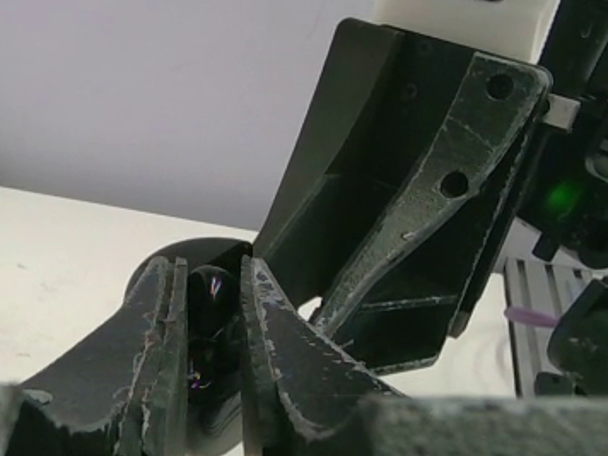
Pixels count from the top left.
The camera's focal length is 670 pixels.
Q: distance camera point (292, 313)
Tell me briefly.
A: It's 4 inches away.
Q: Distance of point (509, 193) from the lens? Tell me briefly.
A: That's 9 inches.
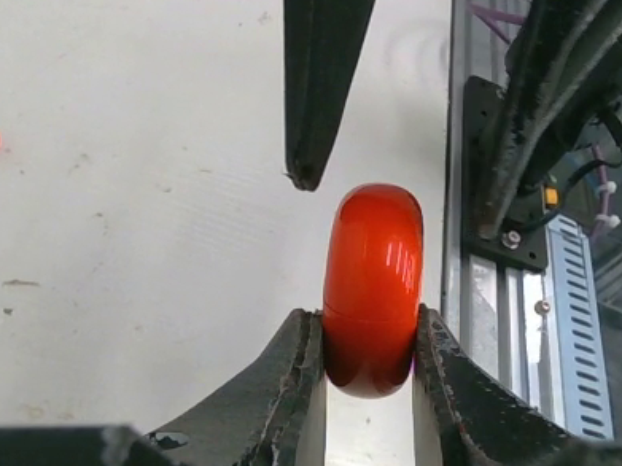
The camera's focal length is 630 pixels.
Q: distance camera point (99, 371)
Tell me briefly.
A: It's 12 inches away.
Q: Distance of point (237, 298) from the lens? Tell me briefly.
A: That's 14 inches.
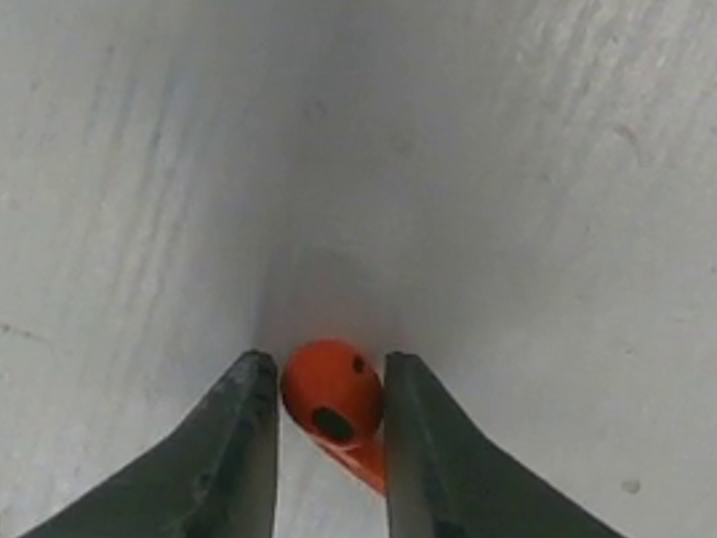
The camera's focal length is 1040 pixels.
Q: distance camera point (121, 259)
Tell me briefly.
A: It's 6 inches away.
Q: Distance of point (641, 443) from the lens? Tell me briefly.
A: That's 6 inches.
